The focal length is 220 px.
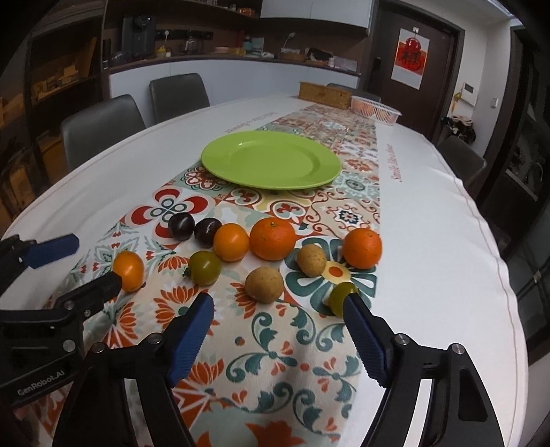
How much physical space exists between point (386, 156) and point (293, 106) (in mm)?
480

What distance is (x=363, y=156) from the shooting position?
0.429 m

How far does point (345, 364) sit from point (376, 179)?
0.315m

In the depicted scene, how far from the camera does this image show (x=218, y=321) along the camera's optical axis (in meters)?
0.144

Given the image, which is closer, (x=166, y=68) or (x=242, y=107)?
(x=242, y=107)

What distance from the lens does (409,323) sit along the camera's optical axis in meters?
0.151

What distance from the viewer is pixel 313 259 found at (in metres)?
0.172

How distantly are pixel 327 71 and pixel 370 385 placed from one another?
211.3 cm

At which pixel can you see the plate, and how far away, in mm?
(270, 159), 340 mm

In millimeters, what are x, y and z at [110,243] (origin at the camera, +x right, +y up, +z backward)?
(-182, -19, -186)

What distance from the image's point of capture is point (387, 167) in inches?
15.90

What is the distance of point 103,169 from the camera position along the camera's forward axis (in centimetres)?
31.1

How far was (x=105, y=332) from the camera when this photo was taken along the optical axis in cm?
11.6

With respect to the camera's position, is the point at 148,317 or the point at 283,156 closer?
the point at 148,317

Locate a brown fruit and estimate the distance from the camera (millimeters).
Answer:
[264,284], 148 millimeters

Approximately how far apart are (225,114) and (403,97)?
2.150 metres

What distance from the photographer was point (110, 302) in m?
0.139

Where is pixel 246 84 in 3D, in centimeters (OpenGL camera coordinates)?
(-24.8, 118.8, -154.4)

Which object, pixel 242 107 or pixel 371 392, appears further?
pixel 242 107
